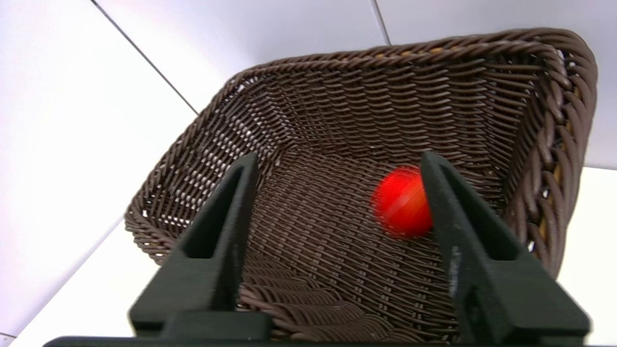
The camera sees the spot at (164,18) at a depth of 13.6 in.
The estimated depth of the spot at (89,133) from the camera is 16.1 in.
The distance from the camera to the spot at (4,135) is 13.9 in.
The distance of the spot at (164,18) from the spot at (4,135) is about 8.8 in.
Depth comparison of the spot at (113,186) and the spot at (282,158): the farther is the spot at (113,186).
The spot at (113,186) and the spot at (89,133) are 3.1 in apart.
